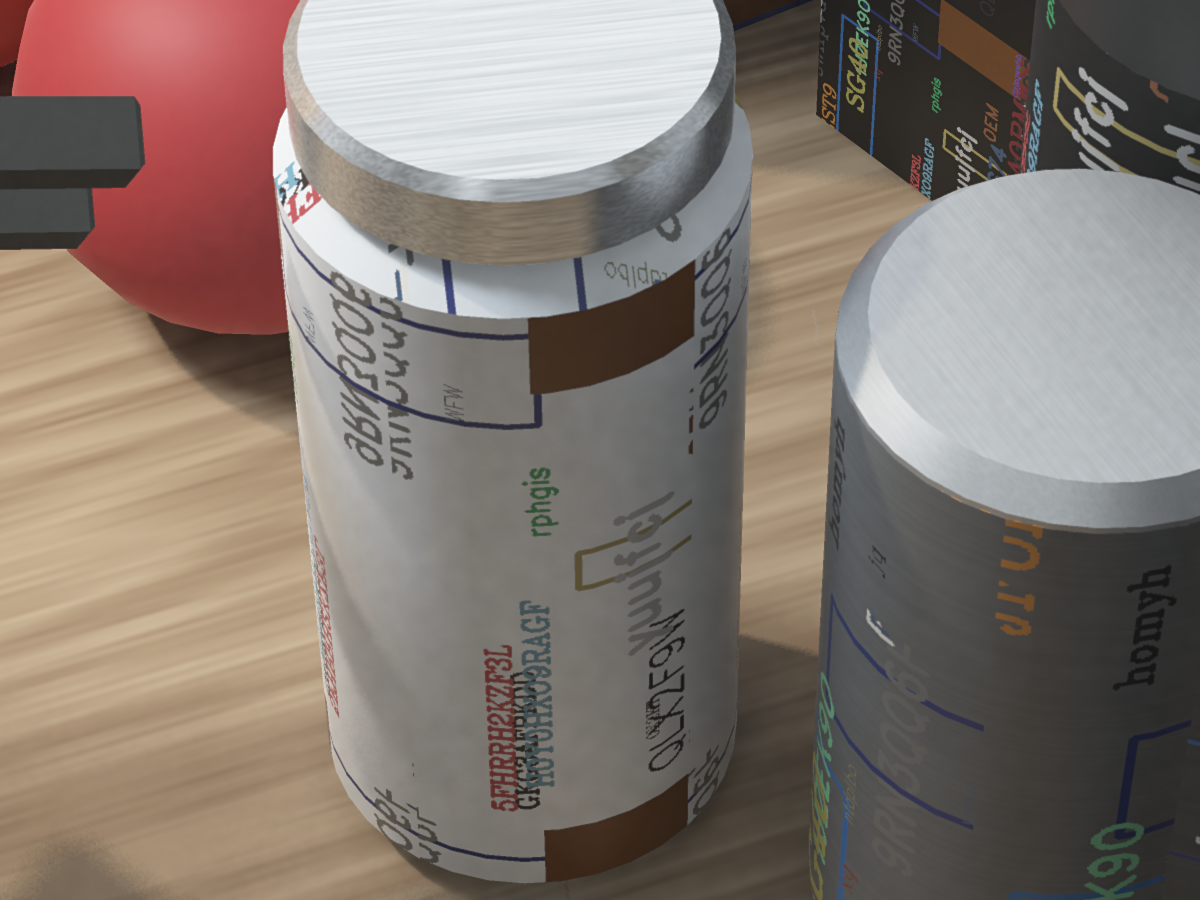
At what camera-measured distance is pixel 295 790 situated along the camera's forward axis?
58.9 cm

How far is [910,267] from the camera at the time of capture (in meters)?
0.493

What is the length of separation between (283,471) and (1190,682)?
7.72 inches

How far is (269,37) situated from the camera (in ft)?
1.986

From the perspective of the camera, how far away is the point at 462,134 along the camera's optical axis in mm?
475

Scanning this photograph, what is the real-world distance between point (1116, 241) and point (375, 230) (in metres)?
0.099

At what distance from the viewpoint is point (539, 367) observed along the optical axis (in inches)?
19.18

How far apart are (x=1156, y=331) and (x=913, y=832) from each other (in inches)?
3.31

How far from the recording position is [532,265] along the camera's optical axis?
1.576ft

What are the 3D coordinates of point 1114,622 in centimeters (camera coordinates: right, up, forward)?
(6.6, -2.2, 48.0)

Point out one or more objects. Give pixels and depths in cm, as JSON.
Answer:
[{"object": "jar", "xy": [521, 414], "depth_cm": 49.3}]

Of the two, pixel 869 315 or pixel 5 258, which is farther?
pixel 5 258

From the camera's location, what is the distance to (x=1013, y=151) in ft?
2.137

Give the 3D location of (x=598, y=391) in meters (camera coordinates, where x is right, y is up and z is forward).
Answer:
(0.000, 0.008, 0.493)

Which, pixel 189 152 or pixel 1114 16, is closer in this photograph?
pixel 1114 16

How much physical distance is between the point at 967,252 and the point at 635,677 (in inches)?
3.38

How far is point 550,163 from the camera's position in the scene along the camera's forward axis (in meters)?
0.471

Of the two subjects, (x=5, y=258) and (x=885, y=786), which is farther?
(x=5, y=258)
